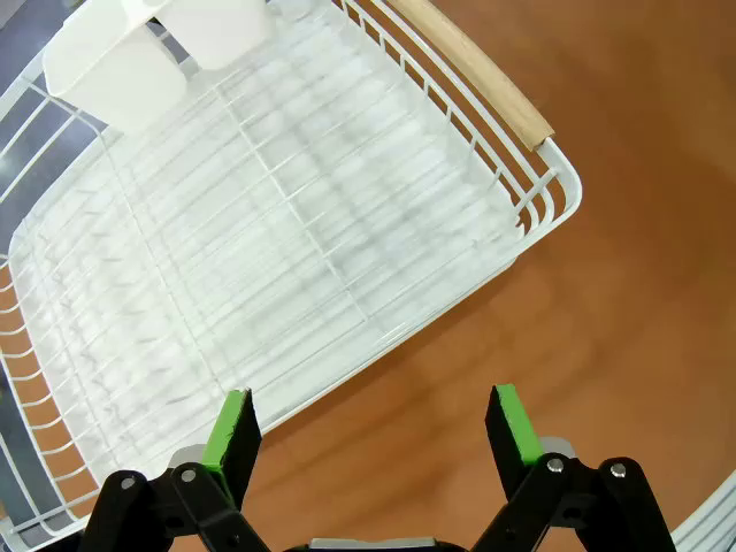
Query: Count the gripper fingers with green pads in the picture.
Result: Two fingers
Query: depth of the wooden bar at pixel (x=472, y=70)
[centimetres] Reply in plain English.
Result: Somewhere near 16.1 cm.
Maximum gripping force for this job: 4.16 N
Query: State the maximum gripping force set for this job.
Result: 4.16 N
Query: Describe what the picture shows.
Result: A black gripper with green-padded fingers is open above a brown wooden-looking surface, beside an empty white wire dish rack with a wooden handle and a white holder.
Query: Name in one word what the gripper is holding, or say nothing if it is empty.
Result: Nothing
